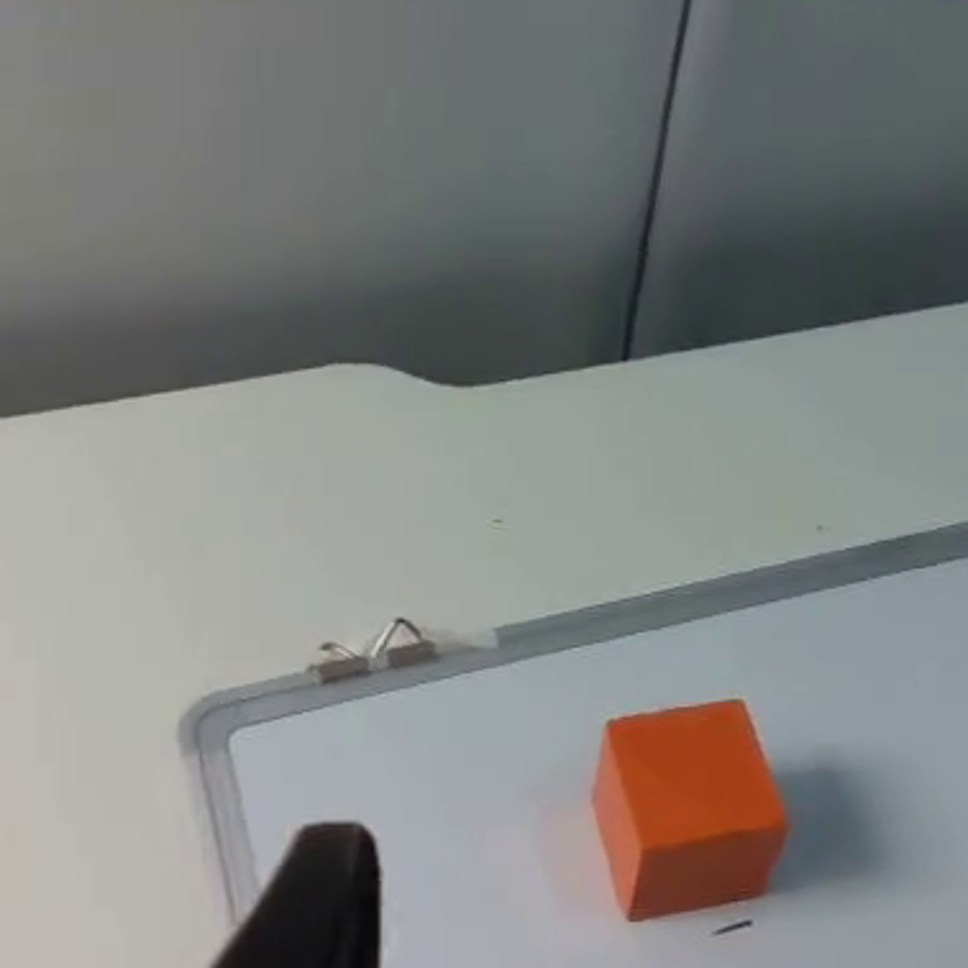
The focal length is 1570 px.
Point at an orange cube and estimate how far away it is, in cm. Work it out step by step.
Location: (687, 802)
Opposite edges: (670, 711), (709, 904)
Size in pixels = √((709 − 670)² + (904 − 711)²) = 197 px
Real size ≈ 6.7 cm
Distance = focal length × real size / size in pixels = 1570 × 6.7 / 197 = 53.4 cm
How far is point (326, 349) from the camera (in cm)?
78.2
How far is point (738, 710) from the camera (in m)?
0.527
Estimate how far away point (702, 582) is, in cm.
64.0
